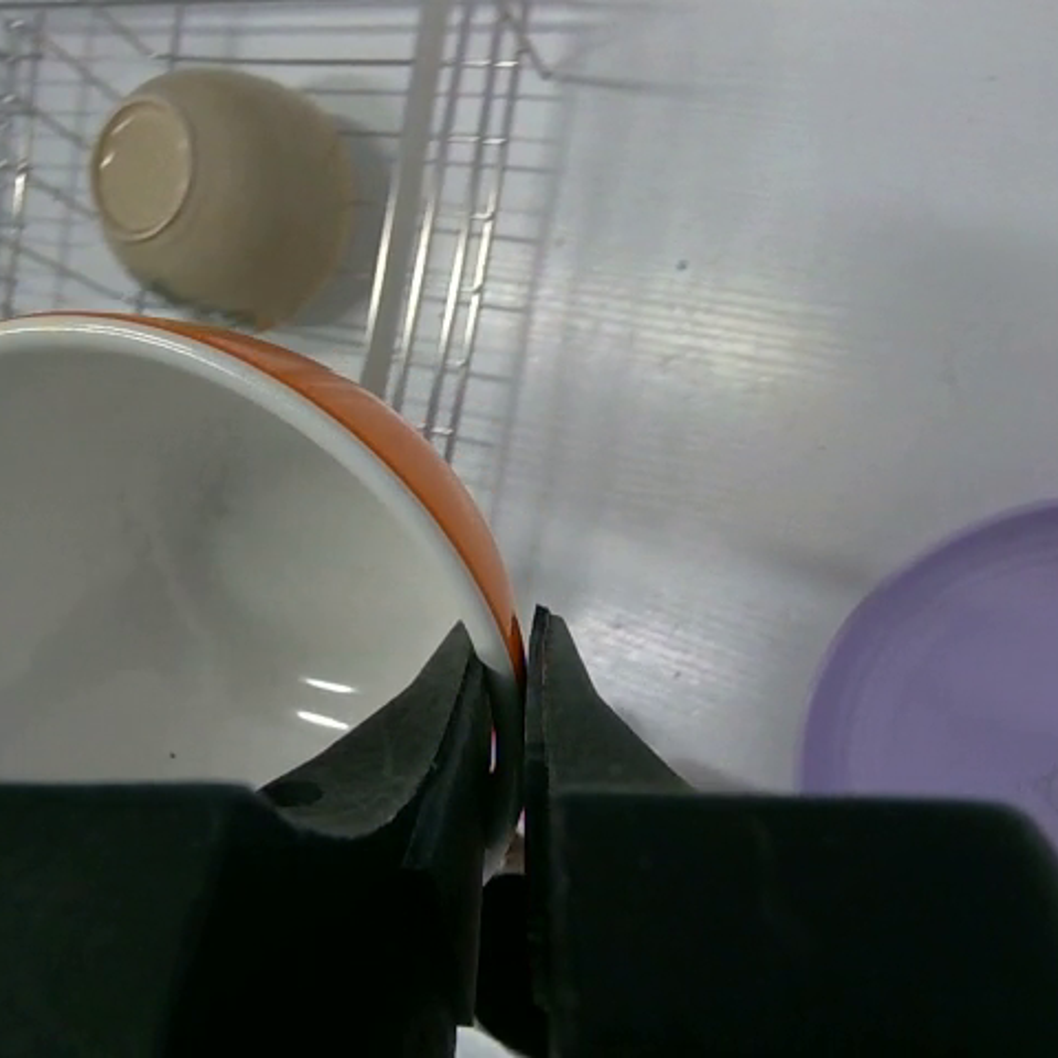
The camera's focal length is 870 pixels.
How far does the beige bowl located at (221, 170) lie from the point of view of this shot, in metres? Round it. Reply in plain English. Measured from the camera, the beige bowl located at (221, 170) is 0.34 m away.
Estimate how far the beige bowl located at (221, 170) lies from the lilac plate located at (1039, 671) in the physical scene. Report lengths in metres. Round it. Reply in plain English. Taking depth into account, the lilac plate located at (1039, 671) and the beige bowl located at (221, 170) are 0.35 m apart.
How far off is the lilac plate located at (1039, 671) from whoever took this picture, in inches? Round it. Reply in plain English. From the viewpoint of this photo, the lilac plate located at (1039, 671) is 12 in away.
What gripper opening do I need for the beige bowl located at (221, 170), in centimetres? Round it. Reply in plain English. Side to side, the width of the beige bowl located at (221, 170) is about 10 cm.
